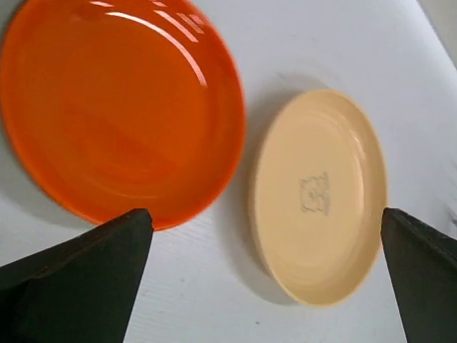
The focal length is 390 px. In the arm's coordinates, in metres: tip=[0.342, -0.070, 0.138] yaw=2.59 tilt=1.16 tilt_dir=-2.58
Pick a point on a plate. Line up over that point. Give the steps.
Plate: at (119, 93)
Where the gripper would land: (117, 212)
Offset right in the image: about -0.006 m
Offset up in the image: about 0.073 m
Image right, in the arm's axes = (cos(yaw), sin(yaw)) = (cos(2.59), sin(2.59)) = (-0.852, 0.524)
Image up, in the arm's axes = (-sin(yaw), cos(yaw)) = (-0.524, -0.852)
Move = offset right * image right + offset up * image up = -0.006 * (-0.852, 0.524) + 0.073 * (-0.524, -0.852) = (-0.033, -0.065) m
Goal = tip + move = (0.342, -0.070) + (-0.033, -0.065) = (0.309, -0.135) m
Length of the move = sqrt((-0.033)^2 + (-0.065)^2) = 0.073 m
Lined up before the move (within 0.02 m)? 0.073 >= 0.02, so no
